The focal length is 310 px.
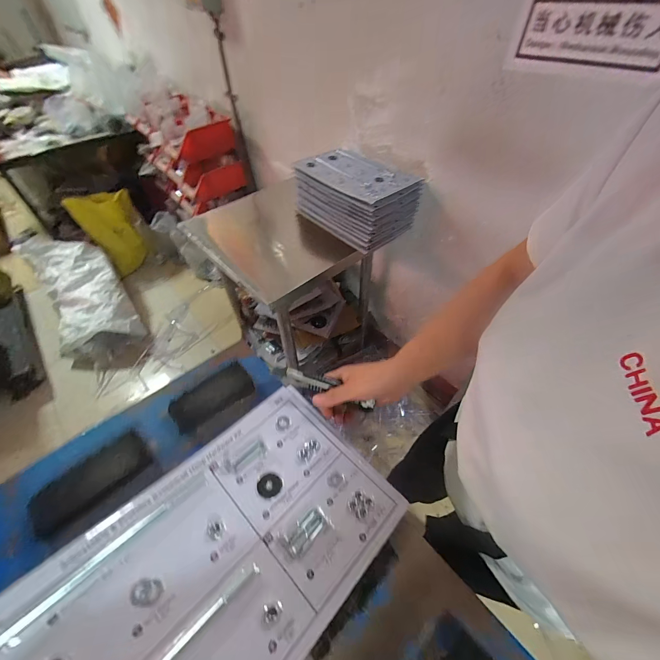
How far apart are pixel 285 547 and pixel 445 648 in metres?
0.20

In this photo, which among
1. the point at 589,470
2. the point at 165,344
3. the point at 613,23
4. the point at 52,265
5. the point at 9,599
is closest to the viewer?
the point at 589,470

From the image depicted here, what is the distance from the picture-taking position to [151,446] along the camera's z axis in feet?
1.56

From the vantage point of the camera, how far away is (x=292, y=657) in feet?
0.99

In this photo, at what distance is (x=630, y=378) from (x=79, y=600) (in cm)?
51.9

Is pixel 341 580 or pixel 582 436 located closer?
pixel 582 436

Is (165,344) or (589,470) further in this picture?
(165,344)

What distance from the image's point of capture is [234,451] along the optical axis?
0.42 metres

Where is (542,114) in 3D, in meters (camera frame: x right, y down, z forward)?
(0.580, -0.589, 0.834)

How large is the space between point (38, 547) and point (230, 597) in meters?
0.29

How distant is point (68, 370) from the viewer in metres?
1.83

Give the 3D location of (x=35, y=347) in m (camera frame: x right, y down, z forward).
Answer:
(-1.855, 0.113, 1.923)

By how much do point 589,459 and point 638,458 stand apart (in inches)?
0.98

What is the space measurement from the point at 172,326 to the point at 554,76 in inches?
80.79

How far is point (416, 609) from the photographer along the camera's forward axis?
1.186ft

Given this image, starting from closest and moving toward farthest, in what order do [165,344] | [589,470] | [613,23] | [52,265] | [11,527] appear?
[589,470], [11,527], [613,23], [165,344], [52,265]

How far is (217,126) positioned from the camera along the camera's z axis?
5.714 feet

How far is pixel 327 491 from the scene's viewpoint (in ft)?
1.31

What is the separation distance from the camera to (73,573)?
0.32m

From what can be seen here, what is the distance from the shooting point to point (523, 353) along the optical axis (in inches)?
9.78

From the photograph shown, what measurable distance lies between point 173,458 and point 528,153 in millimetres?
1172

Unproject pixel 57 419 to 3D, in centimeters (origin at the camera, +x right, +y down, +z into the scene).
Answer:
(-158.1, 52.2, 177.3)

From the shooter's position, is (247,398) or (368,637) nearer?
(368,637)
